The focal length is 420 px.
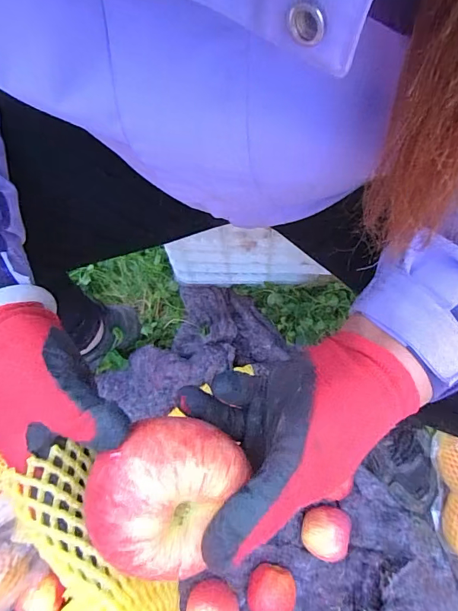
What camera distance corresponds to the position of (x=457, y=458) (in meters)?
0.706

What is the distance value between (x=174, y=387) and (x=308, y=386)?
0.517 metres

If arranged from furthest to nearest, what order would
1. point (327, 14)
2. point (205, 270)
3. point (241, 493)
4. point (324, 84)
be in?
point (205, 270) > point (241, 493) > point (324, 84) > point (327, 14)

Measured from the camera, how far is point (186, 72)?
0.178 metres

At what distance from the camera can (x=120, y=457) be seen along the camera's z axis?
21.5 cm

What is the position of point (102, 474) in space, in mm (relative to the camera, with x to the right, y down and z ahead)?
(-63, 85, 214)

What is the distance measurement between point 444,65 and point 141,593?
0.270 m

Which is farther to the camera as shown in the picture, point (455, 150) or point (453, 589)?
point (453, 589)

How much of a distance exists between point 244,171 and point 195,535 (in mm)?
189

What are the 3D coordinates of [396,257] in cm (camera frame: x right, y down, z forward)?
(11.1, -3.2, 27.0)

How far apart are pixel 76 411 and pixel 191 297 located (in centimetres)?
61.3

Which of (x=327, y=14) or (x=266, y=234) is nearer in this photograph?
(x=327, y=14)

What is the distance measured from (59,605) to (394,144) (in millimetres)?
824

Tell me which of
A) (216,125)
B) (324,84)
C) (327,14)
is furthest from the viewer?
(216,125)

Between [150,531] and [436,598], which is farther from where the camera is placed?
[436,598]

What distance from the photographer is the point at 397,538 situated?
0.690 meters

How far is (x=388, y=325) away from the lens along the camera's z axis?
0.246 meters

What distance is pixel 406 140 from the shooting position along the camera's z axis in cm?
13.0

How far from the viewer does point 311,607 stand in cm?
68.9

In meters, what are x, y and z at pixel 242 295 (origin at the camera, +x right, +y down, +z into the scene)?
(0.030, -0.019, 0.847)

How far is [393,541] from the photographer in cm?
69.0

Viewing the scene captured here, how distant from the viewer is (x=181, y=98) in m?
0.185

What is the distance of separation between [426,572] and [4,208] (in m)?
0.805
